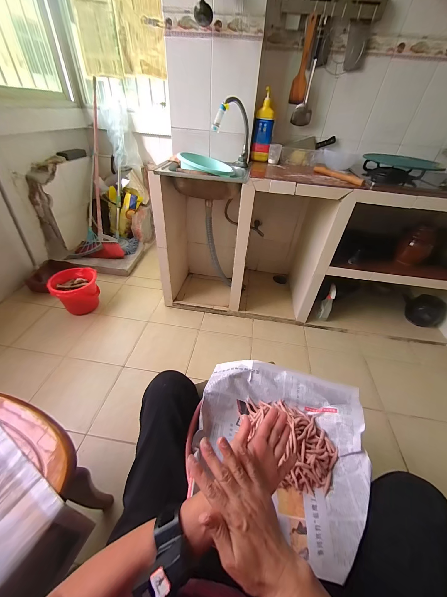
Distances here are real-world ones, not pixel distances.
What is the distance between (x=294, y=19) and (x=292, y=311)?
1.36 m

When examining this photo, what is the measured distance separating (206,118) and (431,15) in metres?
0.99

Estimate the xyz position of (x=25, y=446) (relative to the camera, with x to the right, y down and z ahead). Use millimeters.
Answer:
(-423, 316, 489)

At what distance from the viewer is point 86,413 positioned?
3.234ft

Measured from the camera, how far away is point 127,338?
4.141 feet

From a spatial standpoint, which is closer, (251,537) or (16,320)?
(251,537)

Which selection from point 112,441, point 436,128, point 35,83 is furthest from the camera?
point 35,83

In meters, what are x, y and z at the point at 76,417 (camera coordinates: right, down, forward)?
(-0.628, 0.507, 0.974)

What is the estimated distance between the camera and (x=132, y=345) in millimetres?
1228

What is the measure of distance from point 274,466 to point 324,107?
4.948 feet

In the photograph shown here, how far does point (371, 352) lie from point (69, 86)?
8.668ft

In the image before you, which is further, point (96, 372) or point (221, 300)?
point (221, 300)

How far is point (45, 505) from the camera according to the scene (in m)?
0.42

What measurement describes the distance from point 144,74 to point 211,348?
1.93 m

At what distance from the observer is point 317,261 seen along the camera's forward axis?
1.14 metres

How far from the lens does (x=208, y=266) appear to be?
1.73 m

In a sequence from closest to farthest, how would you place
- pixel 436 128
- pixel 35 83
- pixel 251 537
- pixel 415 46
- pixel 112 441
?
1. pixel 251 537
2. pixel 112 441
3. pixel 415 46
4. pixel 436 128
5. pixel 35 83

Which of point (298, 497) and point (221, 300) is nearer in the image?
point (298, 497)

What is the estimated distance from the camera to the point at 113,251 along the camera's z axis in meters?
1.72

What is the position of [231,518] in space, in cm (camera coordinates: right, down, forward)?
(1.0, 26.8, 27.9)

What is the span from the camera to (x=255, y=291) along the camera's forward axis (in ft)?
5.28

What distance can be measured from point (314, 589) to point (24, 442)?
0.58 m

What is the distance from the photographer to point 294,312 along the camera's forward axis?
144.2 cm
